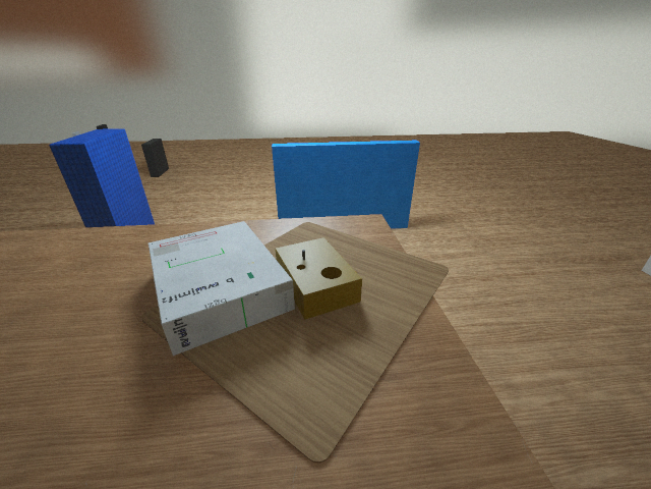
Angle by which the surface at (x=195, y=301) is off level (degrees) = 0
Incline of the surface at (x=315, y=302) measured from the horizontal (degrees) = 90
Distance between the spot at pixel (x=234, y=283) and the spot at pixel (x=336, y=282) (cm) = 12.3
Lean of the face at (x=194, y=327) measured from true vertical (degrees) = 0
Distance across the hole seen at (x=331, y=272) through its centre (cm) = 2.8
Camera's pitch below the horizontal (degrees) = 30
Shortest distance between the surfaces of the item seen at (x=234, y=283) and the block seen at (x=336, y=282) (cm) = 0.5
